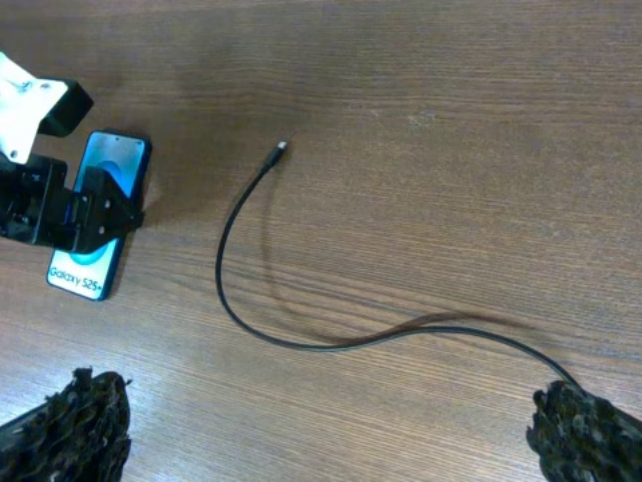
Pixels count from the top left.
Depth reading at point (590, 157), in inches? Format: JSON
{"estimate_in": 11.7}
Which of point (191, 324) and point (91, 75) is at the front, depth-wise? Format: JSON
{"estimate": "point (191, 324)"}
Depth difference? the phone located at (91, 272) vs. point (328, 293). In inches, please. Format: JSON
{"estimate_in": 2.6}
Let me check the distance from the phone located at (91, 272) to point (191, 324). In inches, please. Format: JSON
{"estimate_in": 4.5}
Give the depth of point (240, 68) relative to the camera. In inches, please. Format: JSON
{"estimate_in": 15.9}
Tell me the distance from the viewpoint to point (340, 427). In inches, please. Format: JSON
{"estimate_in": 12.8}
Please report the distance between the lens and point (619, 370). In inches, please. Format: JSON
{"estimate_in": 10.7}
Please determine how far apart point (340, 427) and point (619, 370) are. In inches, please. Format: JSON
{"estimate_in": 7.7}
